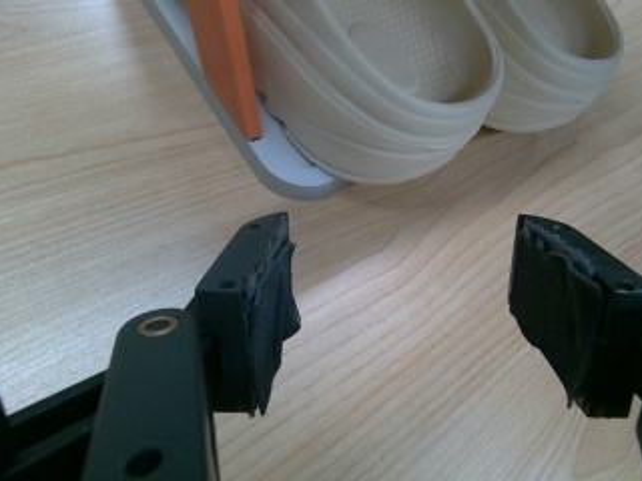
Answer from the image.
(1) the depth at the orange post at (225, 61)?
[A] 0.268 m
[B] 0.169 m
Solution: [B] 0.169 m
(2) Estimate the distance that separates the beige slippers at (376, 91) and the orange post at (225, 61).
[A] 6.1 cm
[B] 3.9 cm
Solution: [A] 6.1 cm
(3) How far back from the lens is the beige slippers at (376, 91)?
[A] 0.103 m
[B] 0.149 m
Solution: [B] 0.149 m
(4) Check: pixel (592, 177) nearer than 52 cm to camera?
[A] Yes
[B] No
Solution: [A] Yes
